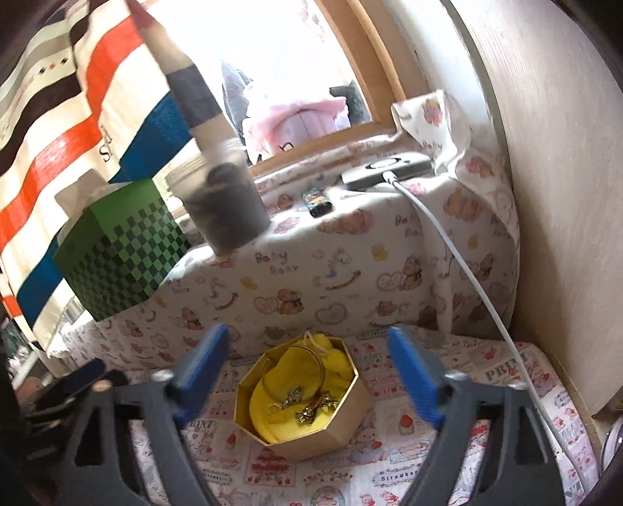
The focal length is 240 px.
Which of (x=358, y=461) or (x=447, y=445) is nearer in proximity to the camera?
(x=447, y=445)

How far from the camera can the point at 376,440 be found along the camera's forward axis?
151mm

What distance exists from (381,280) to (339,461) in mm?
173

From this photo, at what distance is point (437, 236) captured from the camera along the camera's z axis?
0.620 feet

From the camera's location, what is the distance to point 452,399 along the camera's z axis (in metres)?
0.056

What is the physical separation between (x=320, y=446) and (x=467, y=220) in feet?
0.776

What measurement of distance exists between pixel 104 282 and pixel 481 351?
44.7 centimetres

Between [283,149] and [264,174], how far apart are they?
0.075m

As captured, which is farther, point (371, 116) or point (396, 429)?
point (371, 116)

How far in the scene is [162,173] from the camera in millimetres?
271

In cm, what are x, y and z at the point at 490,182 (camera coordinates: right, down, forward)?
(16.6, -7.4, 16.4)

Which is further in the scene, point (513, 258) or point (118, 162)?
point (118, 162)

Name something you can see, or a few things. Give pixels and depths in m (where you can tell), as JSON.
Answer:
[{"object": "white cable", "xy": [463, 266]}, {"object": "wall panel", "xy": [564, 194]}, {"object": "tan hexagonal box", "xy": [331, 432], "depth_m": 0.138}, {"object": "gold bangle", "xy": [294, 364]}]

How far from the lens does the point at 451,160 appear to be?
0.187 metres

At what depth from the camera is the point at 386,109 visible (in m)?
0.284

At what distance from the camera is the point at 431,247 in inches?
7.74

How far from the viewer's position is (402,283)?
9.10 inches

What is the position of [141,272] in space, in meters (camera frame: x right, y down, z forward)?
(-0.198, 0.012, 0.229)
